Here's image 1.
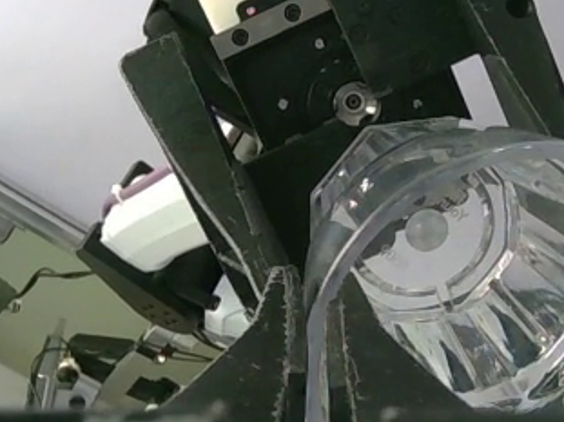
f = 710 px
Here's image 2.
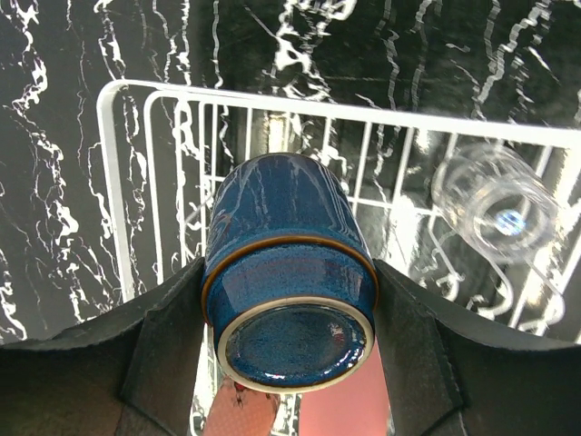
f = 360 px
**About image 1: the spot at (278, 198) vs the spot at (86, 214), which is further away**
the spot at (86, 214)

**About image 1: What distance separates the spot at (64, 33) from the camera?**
79.9 centimetres

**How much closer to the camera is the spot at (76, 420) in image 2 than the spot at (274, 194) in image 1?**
18.2 centimetres

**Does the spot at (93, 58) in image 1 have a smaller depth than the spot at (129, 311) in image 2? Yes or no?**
no

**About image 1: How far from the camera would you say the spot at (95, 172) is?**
87.1 centimetres

